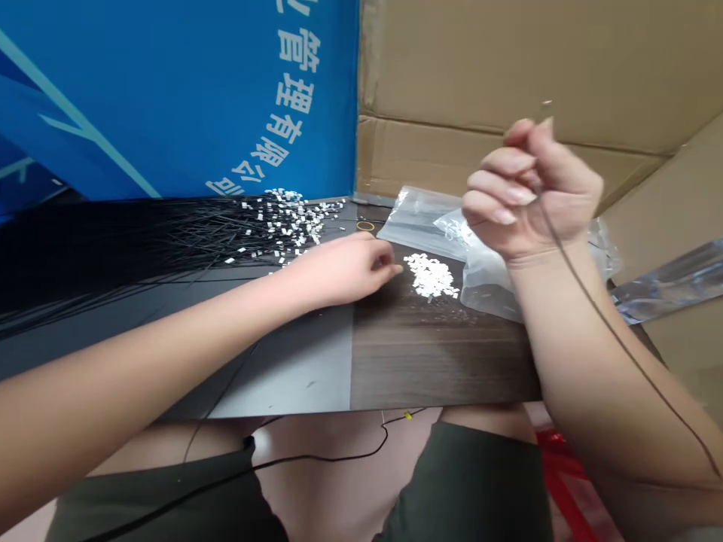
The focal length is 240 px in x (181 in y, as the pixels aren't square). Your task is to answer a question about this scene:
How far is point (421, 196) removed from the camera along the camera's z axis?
42.4 cm

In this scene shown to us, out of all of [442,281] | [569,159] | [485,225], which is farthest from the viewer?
[442,281]

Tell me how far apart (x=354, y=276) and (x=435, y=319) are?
0.142m

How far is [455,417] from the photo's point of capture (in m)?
0.329

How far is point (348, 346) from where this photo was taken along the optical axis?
0.261 m

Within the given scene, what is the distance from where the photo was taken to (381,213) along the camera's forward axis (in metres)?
0.478

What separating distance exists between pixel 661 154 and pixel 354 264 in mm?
472

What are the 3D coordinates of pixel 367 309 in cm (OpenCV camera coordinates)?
(0.9, 6.4, 30.1)

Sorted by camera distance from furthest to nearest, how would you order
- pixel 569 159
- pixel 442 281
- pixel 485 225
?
pixel 442 281 → pixel 485 225 → pixel 569 159

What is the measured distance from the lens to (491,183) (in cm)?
16.4

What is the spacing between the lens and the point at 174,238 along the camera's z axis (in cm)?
35.2

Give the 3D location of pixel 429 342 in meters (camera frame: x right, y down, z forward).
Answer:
(0.077, 0.105, 0.259)

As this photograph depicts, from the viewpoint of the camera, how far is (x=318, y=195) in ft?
1.656

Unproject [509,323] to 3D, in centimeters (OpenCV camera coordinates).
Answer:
(18.6, 8.6, 28.1)

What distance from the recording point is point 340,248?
0.224 metres

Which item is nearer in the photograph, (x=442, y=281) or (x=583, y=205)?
(x=583, y=205)

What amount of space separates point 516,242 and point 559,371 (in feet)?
0.505

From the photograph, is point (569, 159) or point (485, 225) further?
point (485, 225)

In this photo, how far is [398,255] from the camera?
373mm

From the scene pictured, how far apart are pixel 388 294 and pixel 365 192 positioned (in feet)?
0.916

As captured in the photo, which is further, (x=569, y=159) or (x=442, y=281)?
(x=442, y=281)

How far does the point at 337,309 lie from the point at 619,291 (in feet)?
1.192

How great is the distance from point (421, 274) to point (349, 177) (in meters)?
0.287
